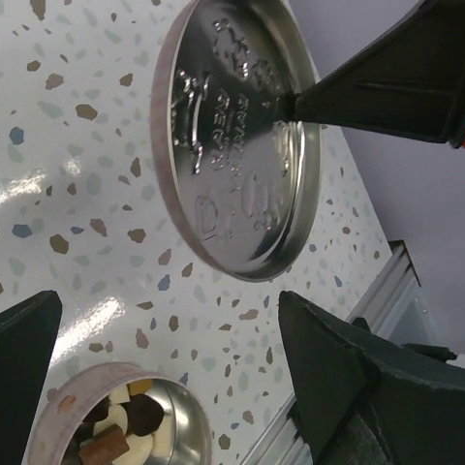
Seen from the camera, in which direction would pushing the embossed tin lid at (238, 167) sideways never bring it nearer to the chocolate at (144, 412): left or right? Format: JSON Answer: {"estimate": "right"}
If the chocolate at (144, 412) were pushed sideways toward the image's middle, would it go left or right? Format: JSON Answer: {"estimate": "right"}
